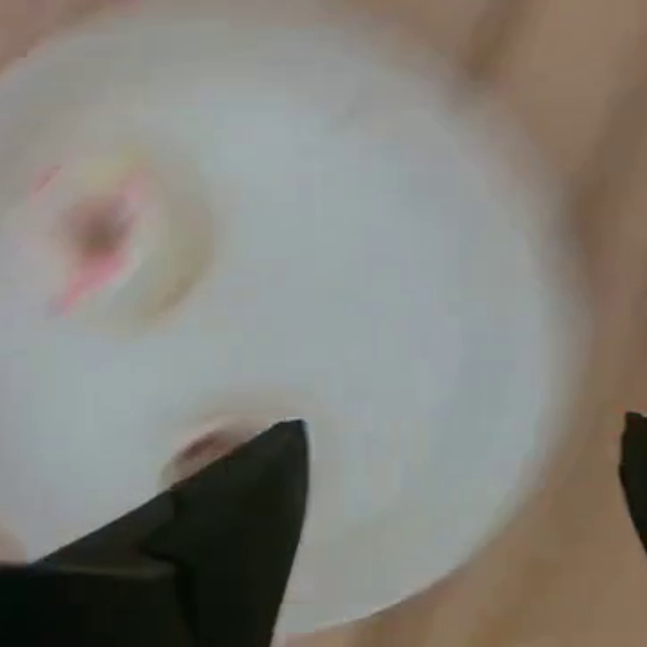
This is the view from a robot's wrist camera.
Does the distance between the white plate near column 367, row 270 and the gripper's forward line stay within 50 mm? yes
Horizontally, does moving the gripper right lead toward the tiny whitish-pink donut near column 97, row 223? no
